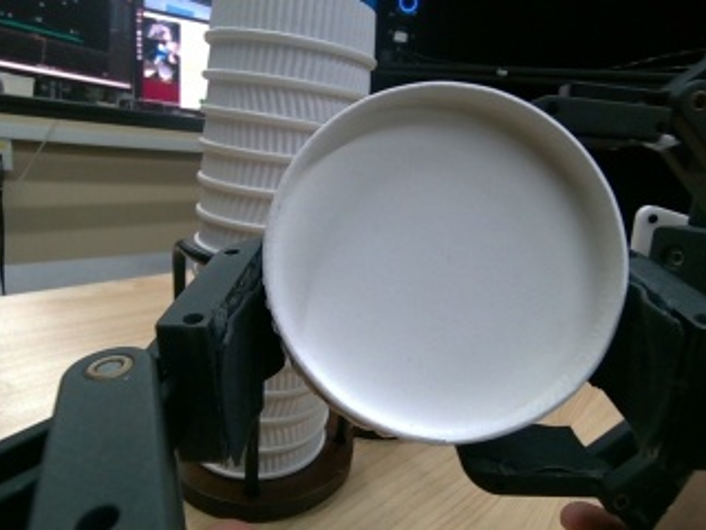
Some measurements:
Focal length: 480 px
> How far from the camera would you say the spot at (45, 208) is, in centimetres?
140.4 cm
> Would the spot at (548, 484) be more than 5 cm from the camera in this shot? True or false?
True
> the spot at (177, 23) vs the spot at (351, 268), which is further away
The spot at (177, 23)
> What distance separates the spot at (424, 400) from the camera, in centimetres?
8.2 cm
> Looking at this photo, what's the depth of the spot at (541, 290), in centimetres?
8.6 cm
